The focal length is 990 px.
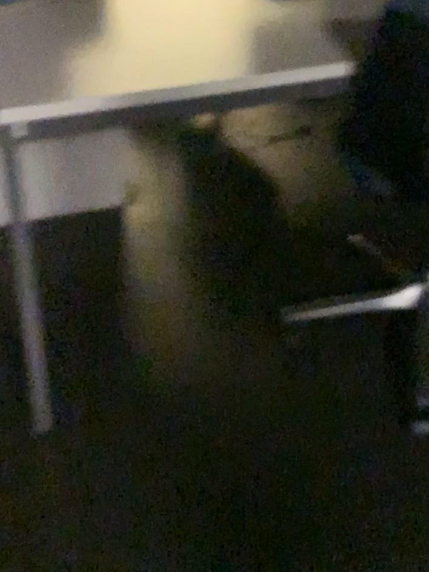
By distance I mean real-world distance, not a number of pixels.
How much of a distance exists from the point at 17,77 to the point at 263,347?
2.90ft

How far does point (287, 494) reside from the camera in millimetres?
1922

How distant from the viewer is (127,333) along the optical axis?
235 centimetres

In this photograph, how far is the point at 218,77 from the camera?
5.94 feet

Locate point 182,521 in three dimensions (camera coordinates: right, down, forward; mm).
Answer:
(-60, 431, 1875)

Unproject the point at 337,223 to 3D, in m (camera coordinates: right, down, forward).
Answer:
(0.34, -0.17, 2.74)

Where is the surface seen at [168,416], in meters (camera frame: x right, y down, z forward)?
(-0.10, 0.27, 2.11)

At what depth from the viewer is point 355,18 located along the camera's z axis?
6.65 feet

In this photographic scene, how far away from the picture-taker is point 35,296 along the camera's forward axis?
2.47m

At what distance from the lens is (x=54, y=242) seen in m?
2.69

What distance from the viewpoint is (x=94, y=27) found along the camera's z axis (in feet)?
6.60

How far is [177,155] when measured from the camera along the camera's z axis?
3.11m

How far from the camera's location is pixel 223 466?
6.53 feet
